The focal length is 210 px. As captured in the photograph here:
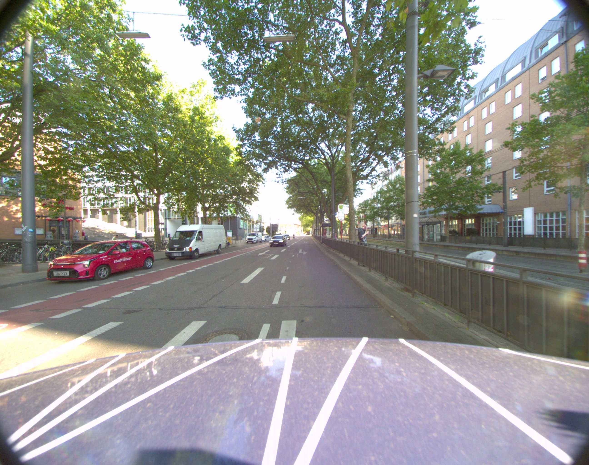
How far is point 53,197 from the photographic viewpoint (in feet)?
36.1

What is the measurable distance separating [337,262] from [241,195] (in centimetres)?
2214

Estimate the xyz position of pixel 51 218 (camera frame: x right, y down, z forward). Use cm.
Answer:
(-1313, -86, 1114)

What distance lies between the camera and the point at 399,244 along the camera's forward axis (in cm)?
2629

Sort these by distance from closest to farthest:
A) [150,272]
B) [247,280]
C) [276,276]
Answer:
[247,280]
[276,276]
[150,272]

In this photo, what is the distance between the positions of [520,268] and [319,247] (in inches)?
576

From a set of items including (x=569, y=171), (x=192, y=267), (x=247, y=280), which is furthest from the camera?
(x=569, y=171)

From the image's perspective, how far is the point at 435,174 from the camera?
2323 cm

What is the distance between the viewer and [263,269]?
9.86 m

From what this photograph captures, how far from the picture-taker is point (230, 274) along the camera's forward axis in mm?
8930

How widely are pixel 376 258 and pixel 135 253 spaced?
10.3 metres

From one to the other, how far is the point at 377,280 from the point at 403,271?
1987 mm

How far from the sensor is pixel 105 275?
791cm

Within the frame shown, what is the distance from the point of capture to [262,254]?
17.5 metres

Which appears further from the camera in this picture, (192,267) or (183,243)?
(183,243)

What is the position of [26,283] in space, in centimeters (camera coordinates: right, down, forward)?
(-985, 178, 757)

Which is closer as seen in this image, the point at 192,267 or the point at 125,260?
the point at 125,260

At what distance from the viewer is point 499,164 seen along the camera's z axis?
30.9 meters

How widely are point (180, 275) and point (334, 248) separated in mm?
9694

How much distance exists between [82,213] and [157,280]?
133 feet

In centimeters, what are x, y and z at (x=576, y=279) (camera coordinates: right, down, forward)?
(972, 155, 717)

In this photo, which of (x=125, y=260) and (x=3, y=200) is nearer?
(x=125, y=260)

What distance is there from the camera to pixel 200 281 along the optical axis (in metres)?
7.80
